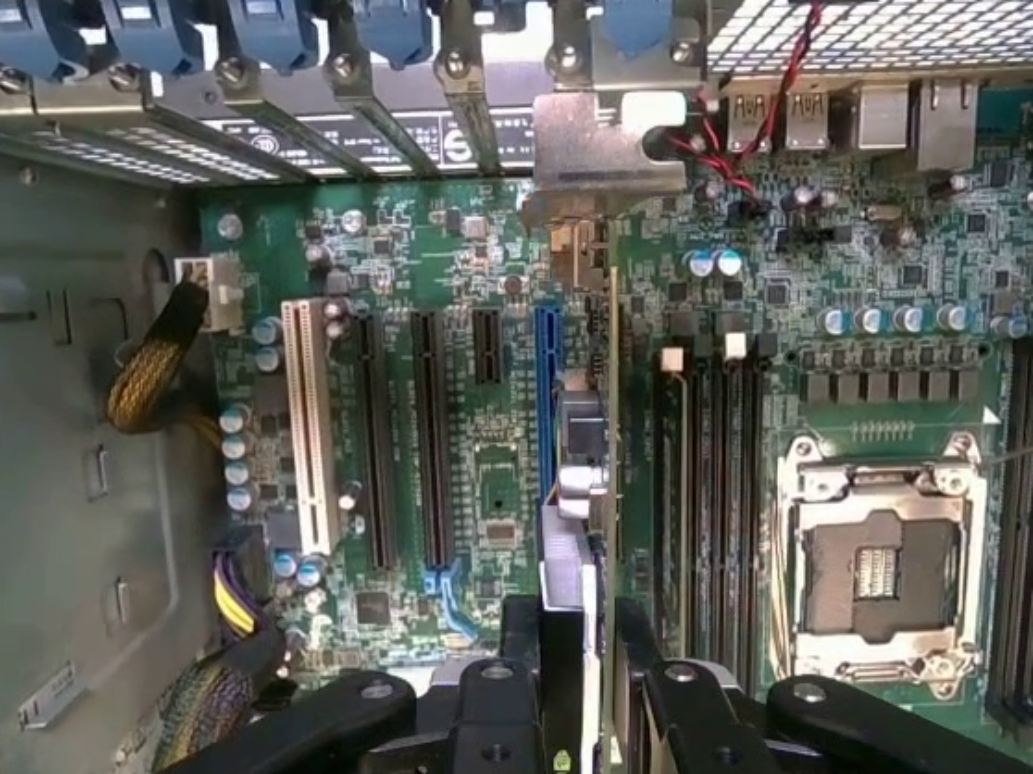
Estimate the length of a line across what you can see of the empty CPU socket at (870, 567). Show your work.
True size ≈ 6.8 cm
Endpoints: (794, 563), (979, 573)
Apparent size = √((979 − 794)² + (573 − 563)²) = 185 px
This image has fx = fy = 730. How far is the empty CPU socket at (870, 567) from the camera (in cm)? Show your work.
Distance from the camera = focal length × true size / apparent size = 730 × 6.8 / 185 = 26.8 cm
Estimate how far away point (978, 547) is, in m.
0.26
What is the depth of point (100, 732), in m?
0.19
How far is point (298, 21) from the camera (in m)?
0.12
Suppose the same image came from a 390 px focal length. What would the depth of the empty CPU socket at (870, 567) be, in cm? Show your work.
Distance from the camera = focal length × true size / apparent size = 390 × 6.8 / 185 = 14.3 cm
